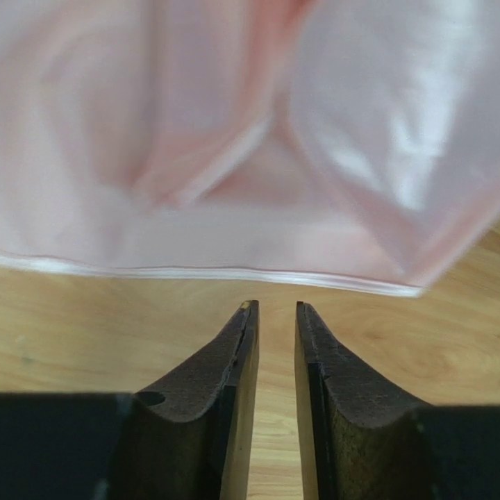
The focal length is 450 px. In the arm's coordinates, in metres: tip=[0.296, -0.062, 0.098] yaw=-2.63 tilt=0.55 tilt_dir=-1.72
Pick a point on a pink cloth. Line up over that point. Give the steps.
Pink cloth: at (296, 141)
Going straight down, the gripper lands at: (211, 211)
Offset right in the picture ~ 0.046 m
Offset up in the picture ~ 0.034 m
Picture right, in the arm's axes = (cos(yaw), sin(yaw)) = (cos(-2.63), sin(-2.63)) = (-0.872, -0.490)
Picture up, in the arm's axes = (-sin(yaw), cos(yaw)) = (0.490, -0.872)
Move = offset right * picture right + offset up * picture up = 0.046 * (-0.872, -0.490) + 0.034 * (0.490, -0.872) = (-0.023, -0.052) m
New position = tip + move = (0.296, -0.062) + (-0.023, -0.052) = (0.273, -0.114) m
Length of the move = sqrt((-0.023)**2 + (-0.052)**2) = 0.057 m
Lined up already (within 0.02 m)? 0.057 >= 0.02, so no
